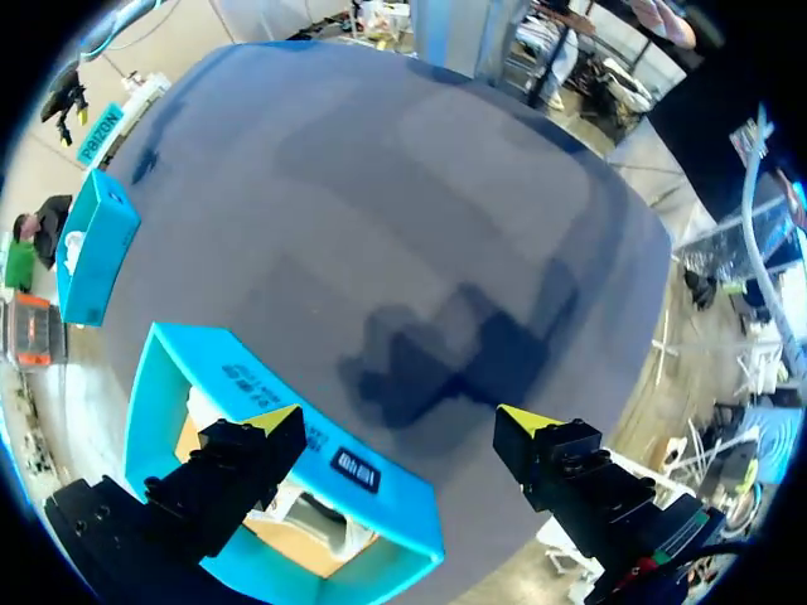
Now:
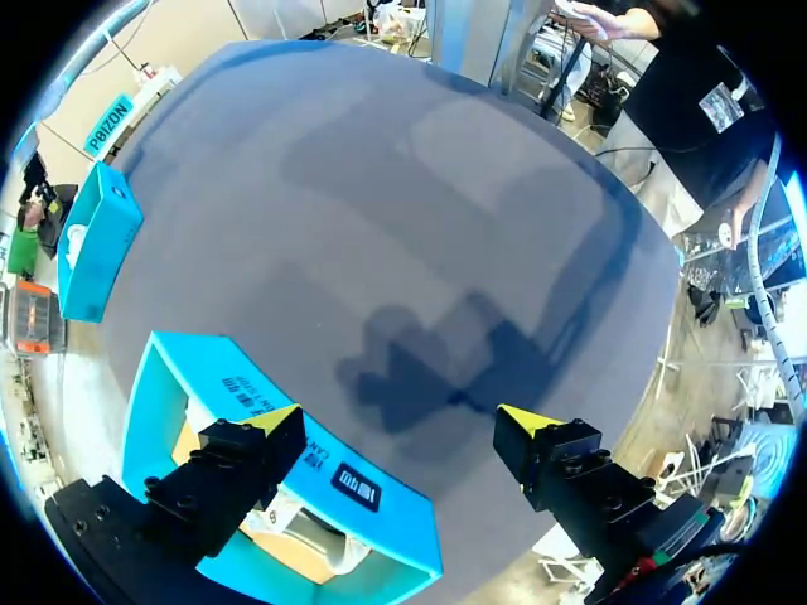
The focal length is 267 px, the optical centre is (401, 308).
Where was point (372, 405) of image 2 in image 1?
[370, 393]
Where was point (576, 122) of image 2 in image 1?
[565, 111]
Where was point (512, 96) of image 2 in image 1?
[499, 87]
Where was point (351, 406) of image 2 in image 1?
[349, 395]
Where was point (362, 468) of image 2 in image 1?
[361, 452]
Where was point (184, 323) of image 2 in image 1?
[185, 322]
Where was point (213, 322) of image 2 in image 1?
[213, 319]
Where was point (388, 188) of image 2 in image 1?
[379, 182]
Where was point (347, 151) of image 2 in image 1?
[338, 148]
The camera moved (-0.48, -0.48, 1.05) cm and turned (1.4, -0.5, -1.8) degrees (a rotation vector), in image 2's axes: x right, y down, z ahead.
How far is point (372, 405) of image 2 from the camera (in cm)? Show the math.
Match in image 1: (370, 393)
Lens distortion: small
Without the rotation = (370, 393) rotated by (-1.4, 0.5, 1.8) degrees = (369, 399)
Disparity in y = 399 − 405 = -6 px, too small to triangulate
Depth ≈ 30.9 cm
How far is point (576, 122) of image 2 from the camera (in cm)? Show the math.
Match in image 1: (565, 111)
Lens distortion: too large to triangulate
Depth ≈ 123.2 cm
